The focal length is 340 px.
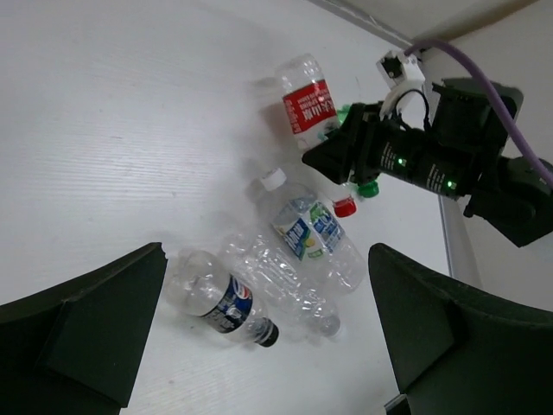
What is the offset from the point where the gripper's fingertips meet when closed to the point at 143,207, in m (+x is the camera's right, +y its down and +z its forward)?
(-0.137, -0.022, 0.204)

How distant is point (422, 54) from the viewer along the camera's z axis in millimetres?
877

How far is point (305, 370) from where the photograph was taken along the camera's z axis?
0.47 metres

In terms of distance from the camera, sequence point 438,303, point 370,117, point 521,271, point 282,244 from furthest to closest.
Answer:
point 521,271
point 282,244
point 370,117
point 438,303

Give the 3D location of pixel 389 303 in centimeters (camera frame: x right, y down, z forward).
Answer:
(4.0, 3.2, 12.1)

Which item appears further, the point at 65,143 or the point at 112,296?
the point at 65,143

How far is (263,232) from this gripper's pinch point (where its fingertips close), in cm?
30.2

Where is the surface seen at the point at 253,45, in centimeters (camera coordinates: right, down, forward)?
(-3.6, -23.9, 48.1)

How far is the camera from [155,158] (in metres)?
0.37

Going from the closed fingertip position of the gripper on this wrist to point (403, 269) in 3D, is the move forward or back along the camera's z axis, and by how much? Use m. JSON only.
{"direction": "back", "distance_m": 0.042}

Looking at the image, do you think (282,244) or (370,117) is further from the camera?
(282,244)

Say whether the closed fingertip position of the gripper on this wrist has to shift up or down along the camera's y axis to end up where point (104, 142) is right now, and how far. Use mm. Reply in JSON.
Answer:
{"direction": "up", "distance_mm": 87}

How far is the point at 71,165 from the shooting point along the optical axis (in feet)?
1.04

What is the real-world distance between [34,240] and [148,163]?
127mm

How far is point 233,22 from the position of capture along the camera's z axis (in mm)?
464

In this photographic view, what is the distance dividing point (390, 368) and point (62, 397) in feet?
2.00

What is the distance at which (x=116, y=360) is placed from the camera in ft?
0.35

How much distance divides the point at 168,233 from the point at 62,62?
0.639 feet

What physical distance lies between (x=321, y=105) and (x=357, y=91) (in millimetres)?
234

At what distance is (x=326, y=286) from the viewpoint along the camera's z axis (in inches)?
19.05

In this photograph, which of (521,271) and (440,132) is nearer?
(440,132)

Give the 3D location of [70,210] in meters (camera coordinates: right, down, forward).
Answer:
(-0.193, -0.002, 0.311)

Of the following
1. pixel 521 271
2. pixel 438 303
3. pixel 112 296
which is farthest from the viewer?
pixel 521 271

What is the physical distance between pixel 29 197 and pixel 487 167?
0.42 meters

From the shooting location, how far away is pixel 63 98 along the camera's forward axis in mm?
319

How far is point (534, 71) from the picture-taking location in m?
0.72

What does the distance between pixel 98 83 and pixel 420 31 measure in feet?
2.46
